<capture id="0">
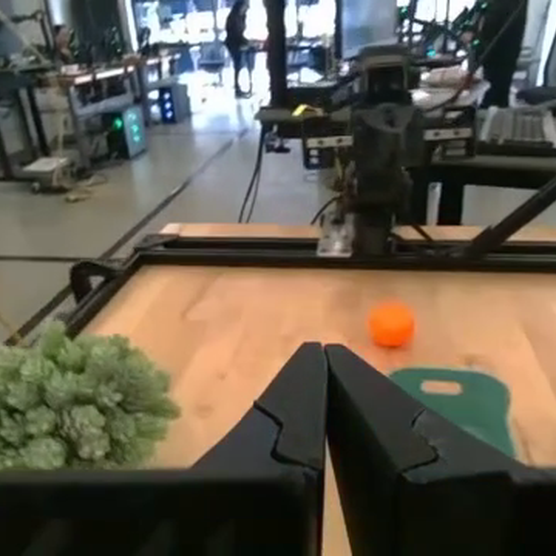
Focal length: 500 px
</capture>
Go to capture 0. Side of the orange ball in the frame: right.
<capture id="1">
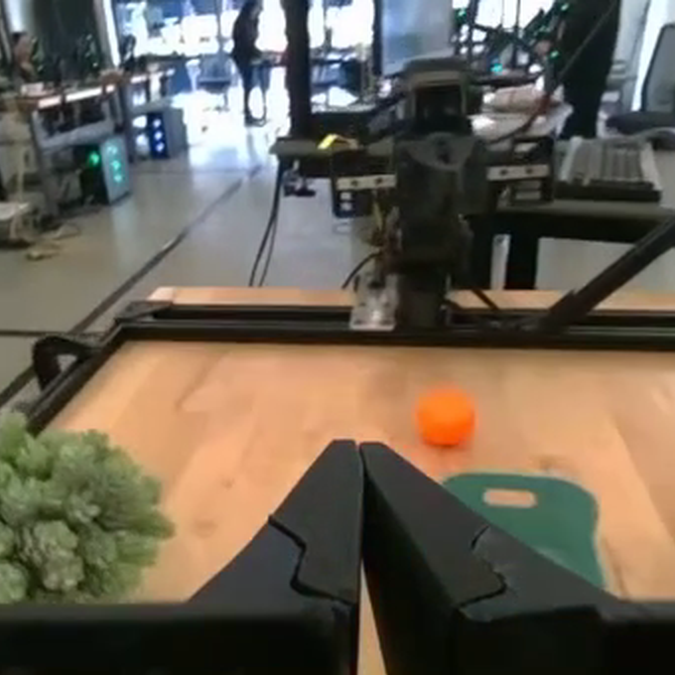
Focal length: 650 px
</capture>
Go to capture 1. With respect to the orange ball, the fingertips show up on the left side of the frame.
